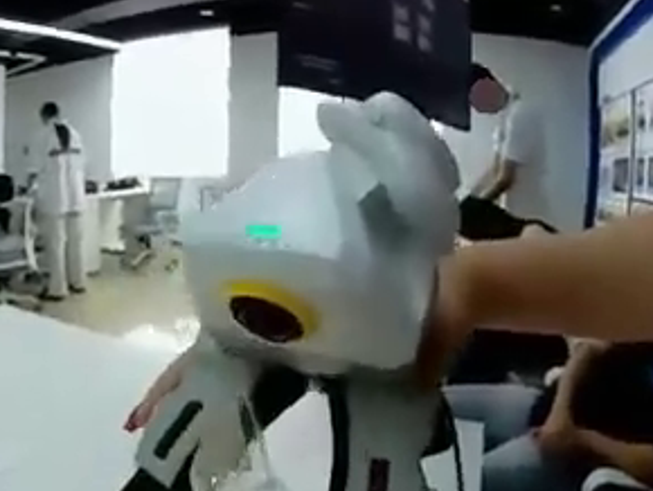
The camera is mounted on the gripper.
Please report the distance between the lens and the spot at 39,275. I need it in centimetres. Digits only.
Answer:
337.9
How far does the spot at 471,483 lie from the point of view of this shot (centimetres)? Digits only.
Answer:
58.7
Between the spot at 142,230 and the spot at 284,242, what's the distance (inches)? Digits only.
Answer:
189.9
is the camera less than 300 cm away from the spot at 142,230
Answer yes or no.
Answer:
no
